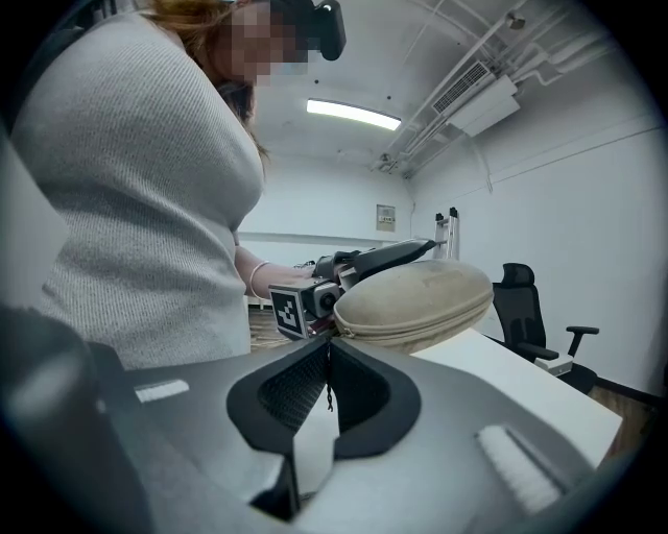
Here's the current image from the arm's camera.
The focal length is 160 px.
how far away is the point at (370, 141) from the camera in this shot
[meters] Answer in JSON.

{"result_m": 2.33}

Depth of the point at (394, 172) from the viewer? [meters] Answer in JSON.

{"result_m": 2.98}

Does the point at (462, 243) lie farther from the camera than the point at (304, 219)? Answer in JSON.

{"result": false}

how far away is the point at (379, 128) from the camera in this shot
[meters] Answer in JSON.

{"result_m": 2.04}

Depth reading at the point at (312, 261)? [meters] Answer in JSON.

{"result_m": 2.72}

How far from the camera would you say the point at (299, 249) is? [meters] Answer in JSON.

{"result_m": 2.79}

